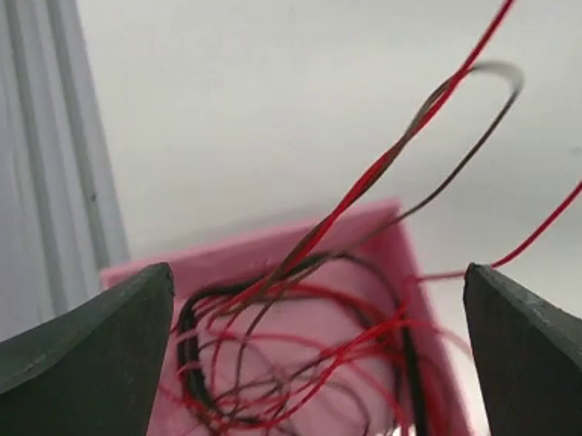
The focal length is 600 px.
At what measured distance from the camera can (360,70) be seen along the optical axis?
1.339 feet

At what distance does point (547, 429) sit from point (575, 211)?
30.8cm

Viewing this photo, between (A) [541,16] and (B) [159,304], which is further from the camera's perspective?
(A) [541,16]

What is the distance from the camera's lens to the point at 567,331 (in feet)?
0.317

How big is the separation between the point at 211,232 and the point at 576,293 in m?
0.225

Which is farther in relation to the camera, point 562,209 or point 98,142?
point 98,142

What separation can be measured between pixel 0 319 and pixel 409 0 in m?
0.343

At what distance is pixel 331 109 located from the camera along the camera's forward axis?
0.399 meters

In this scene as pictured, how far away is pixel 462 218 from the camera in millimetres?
369

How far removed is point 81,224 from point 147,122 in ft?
0.263

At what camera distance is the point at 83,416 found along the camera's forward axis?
9.9cm

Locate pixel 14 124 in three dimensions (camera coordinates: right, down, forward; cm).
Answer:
(-20.4, -6.9, 45.0)

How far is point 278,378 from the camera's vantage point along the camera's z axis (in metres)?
0.336

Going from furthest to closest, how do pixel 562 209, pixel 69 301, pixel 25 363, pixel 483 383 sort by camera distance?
1. pixel 69 301
2. pixel 562 209
3. pixel 483 383
4. pixel 25 363

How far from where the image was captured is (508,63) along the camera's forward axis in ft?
1.333

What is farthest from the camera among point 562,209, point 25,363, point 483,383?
point 562,209

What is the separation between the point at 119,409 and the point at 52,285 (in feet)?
1.053

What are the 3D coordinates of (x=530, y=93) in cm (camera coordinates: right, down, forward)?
(16.4, -8.5, 39.8)

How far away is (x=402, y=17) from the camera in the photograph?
1.383ft

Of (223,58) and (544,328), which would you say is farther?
(223,58)

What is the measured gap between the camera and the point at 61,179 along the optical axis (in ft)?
1.395

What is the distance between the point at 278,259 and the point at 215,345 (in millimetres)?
64

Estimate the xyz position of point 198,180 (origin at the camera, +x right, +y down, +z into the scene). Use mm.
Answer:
(-58, -24, 385)
